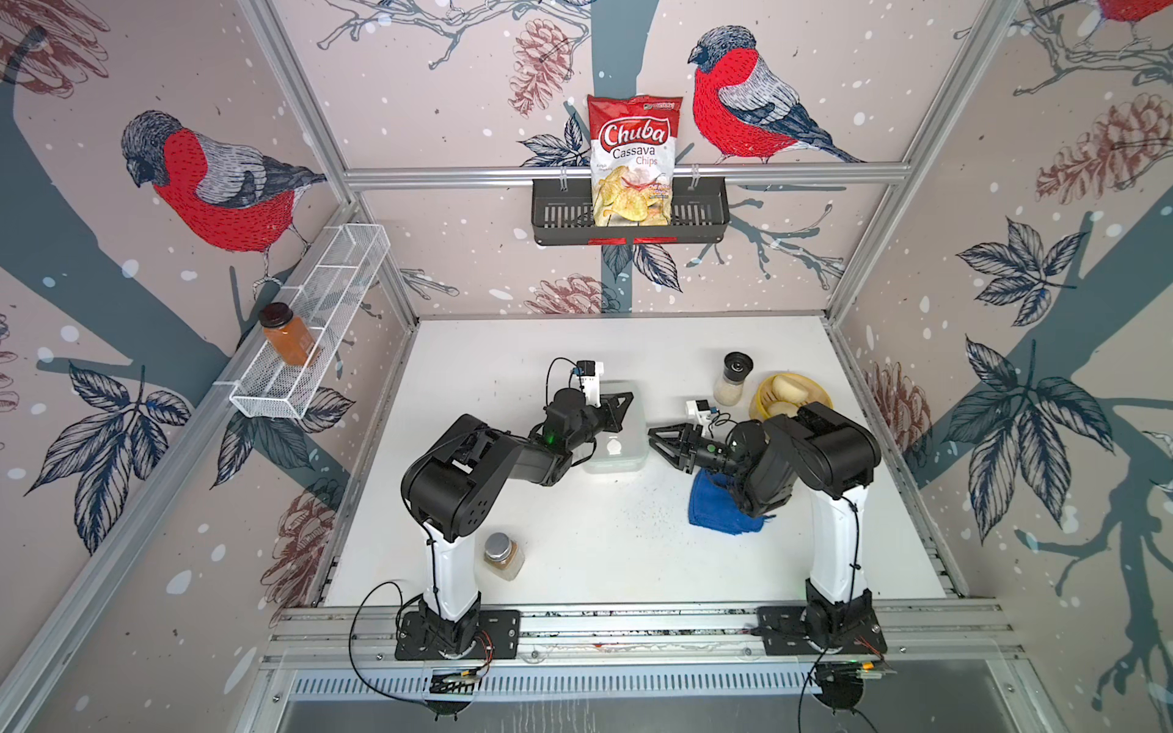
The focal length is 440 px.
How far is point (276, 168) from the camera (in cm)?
78.8
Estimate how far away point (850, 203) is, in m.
1.064
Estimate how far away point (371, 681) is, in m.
0.711
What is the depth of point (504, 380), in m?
1.096
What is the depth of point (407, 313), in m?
1.231
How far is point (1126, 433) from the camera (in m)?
0.584
